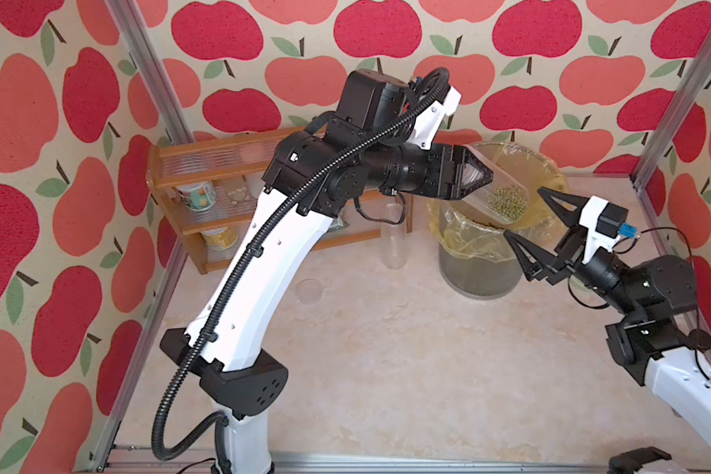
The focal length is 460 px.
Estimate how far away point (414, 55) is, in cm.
101.7
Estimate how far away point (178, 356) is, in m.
0.46
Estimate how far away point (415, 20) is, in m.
0.96
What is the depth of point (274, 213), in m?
0.43
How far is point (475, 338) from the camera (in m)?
0.94
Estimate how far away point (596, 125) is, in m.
1.15
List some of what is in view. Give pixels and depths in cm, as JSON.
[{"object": "green white cup", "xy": [202, 196], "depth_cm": 92.9}]
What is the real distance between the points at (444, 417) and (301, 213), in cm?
57.8
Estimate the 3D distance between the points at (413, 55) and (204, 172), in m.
0.51
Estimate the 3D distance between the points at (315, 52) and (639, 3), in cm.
67.9
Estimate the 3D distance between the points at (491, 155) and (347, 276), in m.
0.41
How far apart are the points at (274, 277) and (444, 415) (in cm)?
54.7
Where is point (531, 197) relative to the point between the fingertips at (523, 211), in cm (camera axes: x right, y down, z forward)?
1.3, -2.0, 0.1
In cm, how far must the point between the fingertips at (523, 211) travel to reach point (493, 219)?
4.3
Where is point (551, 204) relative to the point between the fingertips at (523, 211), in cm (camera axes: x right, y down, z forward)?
4.9, -1.0, 2.5
